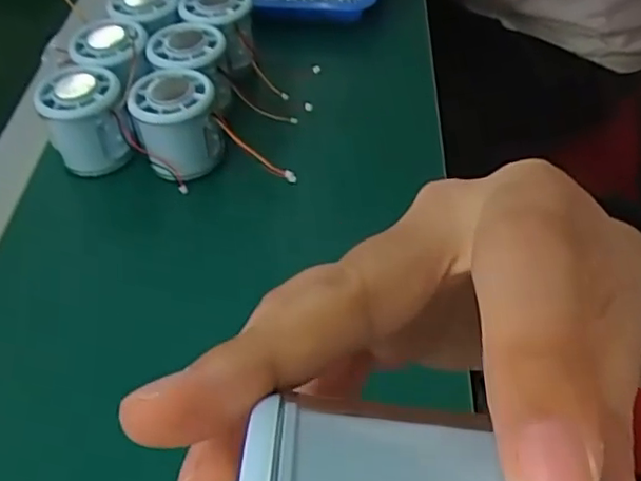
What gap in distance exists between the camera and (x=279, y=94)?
0.519 metres

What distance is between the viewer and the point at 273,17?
0.599 meters

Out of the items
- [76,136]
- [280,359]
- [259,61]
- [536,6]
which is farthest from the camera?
[536,6]

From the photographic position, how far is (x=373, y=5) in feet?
1.921

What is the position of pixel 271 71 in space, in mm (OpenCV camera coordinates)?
(-39, -135, 534)

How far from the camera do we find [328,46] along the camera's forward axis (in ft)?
1.880

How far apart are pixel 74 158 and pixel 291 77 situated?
0.177 meters

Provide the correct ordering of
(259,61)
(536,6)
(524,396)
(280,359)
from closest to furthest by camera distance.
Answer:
1. (524,396)
2. (280,359)
3. (259,61)
4. (536,6)

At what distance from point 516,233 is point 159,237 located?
1.348 ft

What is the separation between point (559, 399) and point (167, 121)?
0.375 meters

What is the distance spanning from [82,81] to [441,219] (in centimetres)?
37.2

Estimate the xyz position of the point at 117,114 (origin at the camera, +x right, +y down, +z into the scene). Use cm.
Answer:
(-14.0, -8.7, 46.1)

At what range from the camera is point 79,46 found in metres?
0.496

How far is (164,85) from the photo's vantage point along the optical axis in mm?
452

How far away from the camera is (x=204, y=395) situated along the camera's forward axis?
0.375 ft

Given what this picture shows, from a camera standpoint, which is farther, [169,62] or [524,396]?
[169,62]

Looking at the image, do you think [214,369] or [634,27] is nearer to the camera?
[214,369]

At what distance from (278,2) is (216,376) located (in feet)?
1.790

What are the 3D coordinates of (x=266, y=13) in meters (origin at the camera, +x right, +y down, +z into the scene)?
(-0.049, -0.203, 0.598)

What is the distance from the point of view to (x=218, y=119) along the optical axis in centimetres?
45.8

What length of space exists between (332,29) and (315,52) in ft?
0.139

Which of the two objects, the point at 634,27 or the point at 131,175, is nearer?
the point at 131,175

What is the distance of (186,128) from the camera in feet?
1.462
